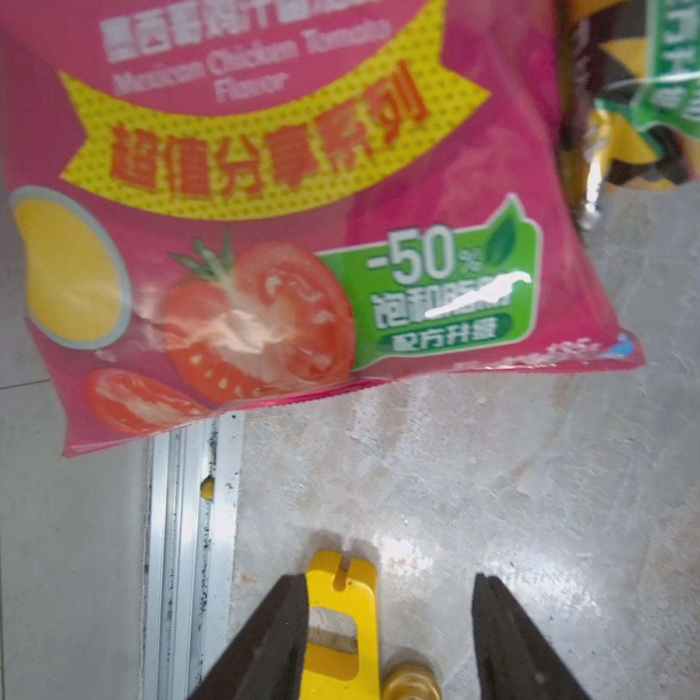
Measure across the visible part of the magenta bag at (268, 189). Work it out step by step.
Real span ≈ 14.0 cm
Edges: (19, 228), (556, 145)
Span in pixels = √((556 - 19)² + (228 - 145)²) = 543 px
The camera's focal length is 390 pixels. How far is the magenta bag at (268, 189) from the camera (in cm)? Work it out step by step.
Depth = focal length · real span / span in pixels = 390 · 14.0 / 543 = 10.1 cm
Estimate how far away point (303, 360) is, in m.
0.115
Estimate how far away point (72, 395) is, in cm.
12.5
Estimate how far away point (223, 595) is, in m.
0.221
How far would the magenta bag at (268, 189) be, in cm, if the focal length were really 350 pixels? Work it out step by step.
Depth = focal length · real span / span in pixels = 350 · 14.0 / 543 = 9.0 cm
